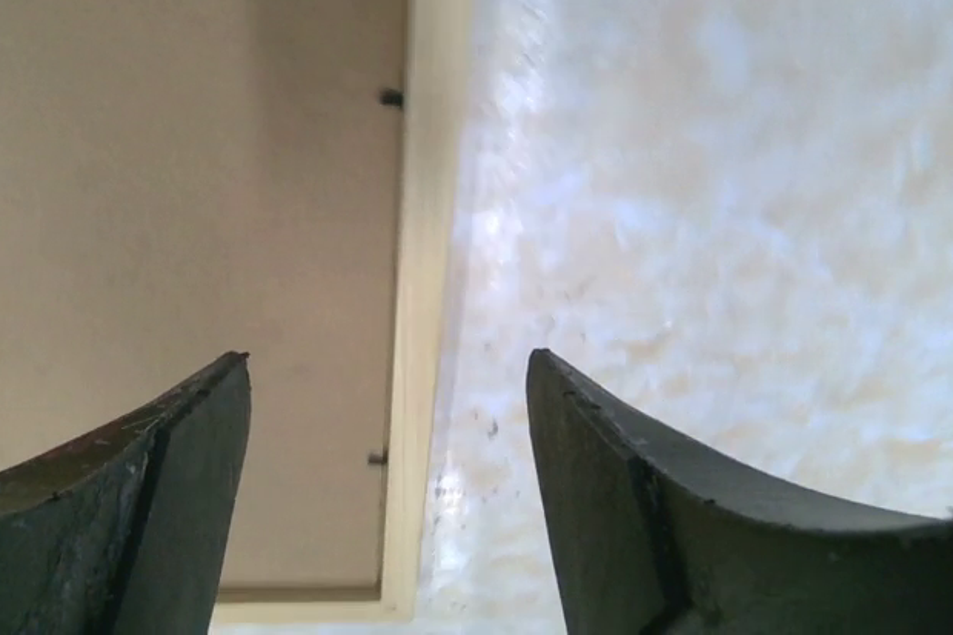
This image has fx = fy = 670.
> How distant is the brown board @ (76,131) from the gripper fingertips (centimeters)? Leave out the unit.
12.3
